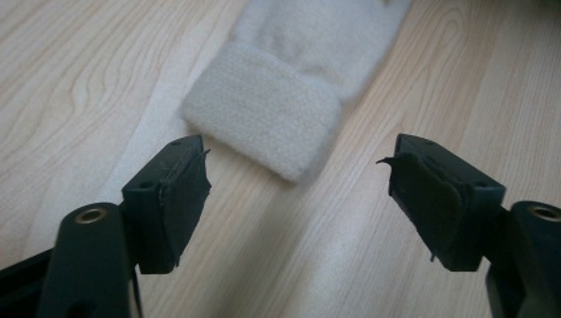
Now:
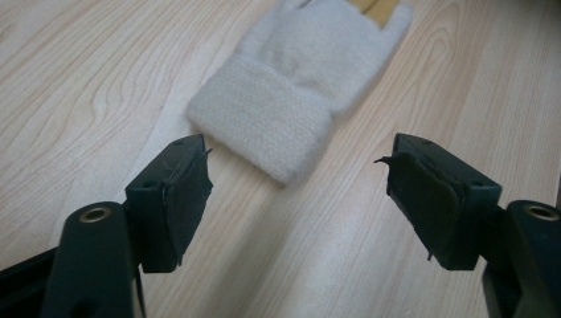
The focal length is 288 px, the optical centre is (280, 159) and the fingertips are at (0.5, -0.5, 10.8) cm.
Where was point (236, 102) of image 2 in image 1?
[237, 97]
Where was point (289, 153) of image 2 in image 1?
[299, 149]
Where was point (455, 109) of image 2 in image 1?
[469, 96]
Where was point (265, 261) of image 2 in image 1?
[264, 264]
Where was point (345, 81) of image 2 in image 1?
[353, 64]
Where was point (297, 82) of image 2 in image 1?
[301, 69]
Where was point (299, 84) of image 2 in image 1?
[304, 71]
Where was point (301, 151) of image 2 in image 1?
[311, 146]
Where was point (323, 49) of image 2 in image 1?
[327, 30]
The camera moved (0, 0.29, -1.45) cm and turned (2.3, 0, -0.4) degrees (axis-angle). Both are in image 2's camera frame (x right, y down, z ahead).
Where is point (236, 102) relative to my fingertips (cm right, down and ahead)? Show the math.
Same point in image 1: (237, 97)
Lens distortion: small
Corrected for the turn = (237, 97) rotated by (-2.3, 0, 0.4) degrees = (238, 109)
Parallax in y = 109 - 102 = 7 px, too small to triangulate
Depth by eye ≈ 16.0 cm
Right of the camera = (x - centre x) * depth / focal length = (236 - 280) * 16.0 / 288 = -2.4 cm
Down from the camera = (y - centre y) * depth / focal length = (102 - 159) * 16.0 / 288 = -3.2 cm
Offset = (right, down, depth) - fingertips = (-2.4, -3.2, 16.0) - (0.5, -0.5, 10.8) = (-2.9, -2.7, 5.2) cm
Between the fingers? no
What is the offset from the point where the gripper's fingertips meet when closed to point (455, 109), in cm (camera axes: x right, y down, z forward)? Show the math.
Same point in image 1: (469, 96)
Lens distortion: small
Corrected for the turn = (469, 96) rotated by (-2.3, 0, 0.4) degrees = (468, 109)
Parallax in x = 468 - 455 = 13 px
Pixels from centre = 468 - 280 = 188 px
Depth = (focal length * move right - pixels from centre * move ahead) / parallax = (288 * 0 - 188 * (-1.45)) / 13 = (0 - (-272.6)) / 13 = 272.6 / 13 = 21.0 cm
Right of the camera = (x - centre x) * depth / focal length = (455 - 280) * 21.0 / 288 = 12.8 cm
Down from the camera = (y - centre y) * depth / focal length = (109 - 159) * 21.0 / 288 = -3.6 cm
Offset = (right, down, depth) - fingertips = (12.8, -3.6, 21.0) - (0.5, -0.5, 10.8) = (12.3, -3.1, 10.2) cm
Between the fingers? no
